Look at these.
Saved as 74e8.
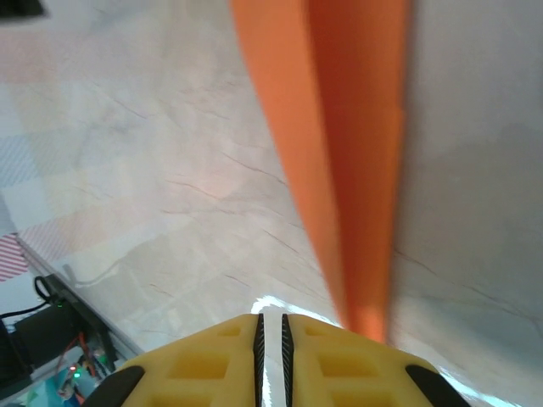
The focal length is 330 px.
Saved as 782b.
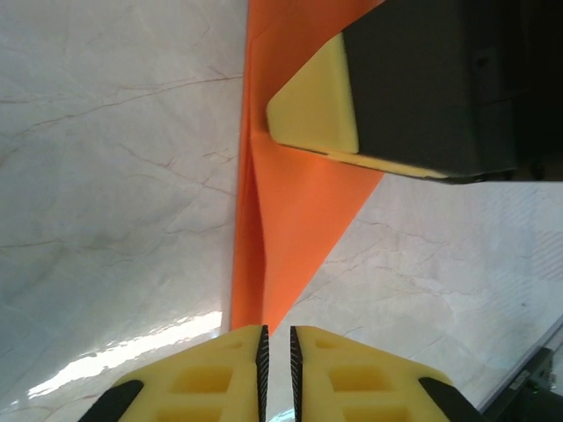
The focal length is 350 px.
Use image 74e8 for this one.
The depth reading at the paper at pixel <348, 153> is 9 centimeters.
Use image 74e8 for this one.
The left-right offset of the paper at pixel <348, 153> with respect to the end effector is 2 centimeters right.
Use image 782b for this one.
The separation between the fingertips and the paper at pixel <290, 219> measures 7 centimeters.
